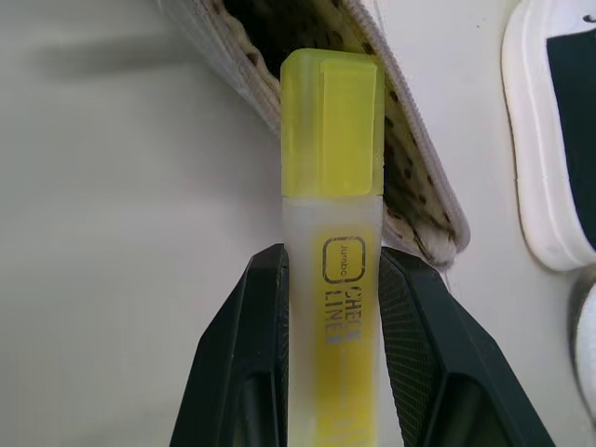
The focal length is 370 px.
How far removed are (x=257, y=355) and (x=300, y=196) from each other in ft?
0.131

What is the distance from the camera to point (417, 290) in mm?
71

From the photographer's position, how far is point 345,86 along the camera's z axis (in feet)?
0.283

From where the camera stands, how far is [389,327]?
0.272 ft

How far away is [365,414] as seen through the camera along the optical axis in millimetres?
99

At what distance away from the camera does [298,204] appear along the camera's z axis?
0.088 metres

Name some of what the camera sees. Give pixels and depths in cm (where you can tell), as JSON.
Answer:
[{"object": "highlighter", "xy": [332, 186], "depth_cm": 8.8}, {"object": "pouch", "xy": [410, 168]}]

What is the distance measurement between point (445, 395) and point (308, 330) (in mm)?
38

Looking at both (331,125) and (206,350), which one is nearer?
(206,350)

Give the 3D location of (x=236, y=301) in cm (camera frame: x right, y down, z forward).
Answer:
(-1.1, 1.5, 7.0)

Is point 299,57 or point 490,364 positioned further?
point 299,57

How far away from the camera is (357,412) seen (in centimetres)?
9.8

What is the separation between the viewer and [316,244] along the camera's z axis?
0.090m

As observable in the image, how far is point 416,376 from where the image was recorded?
6.6cm

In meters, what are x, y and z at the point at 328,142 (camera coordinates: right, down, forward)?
(0.008, -0.019, 0.087)

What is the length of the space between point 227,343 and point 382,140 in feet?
0.195
